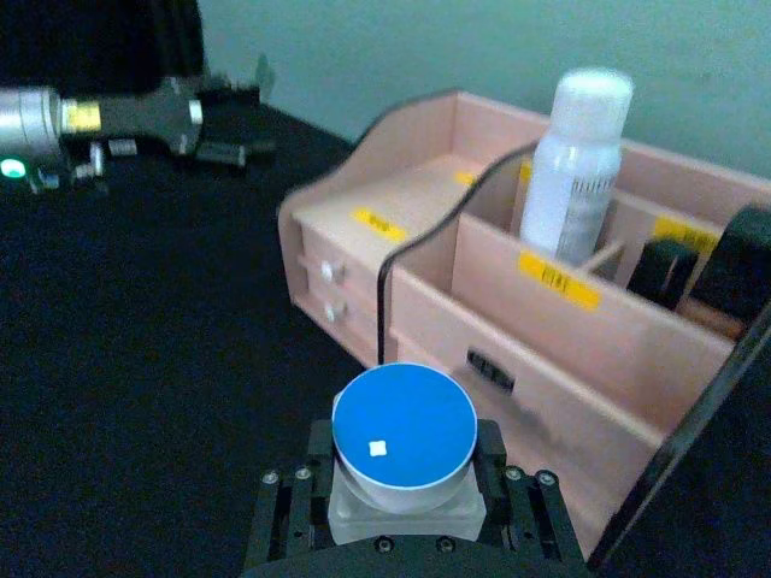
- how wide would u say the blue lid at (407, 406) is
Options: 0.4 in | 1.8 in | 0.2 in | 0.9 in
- 1.8 in
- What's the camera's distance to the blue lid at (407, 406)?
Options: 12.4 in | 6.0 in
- 6.0 in
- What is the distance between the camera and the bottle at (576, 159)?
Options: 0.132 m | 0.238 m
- 0.238 m
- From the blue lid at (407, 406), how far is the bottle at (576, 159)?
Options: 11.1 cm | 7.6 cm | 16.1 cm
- 16.1 cm
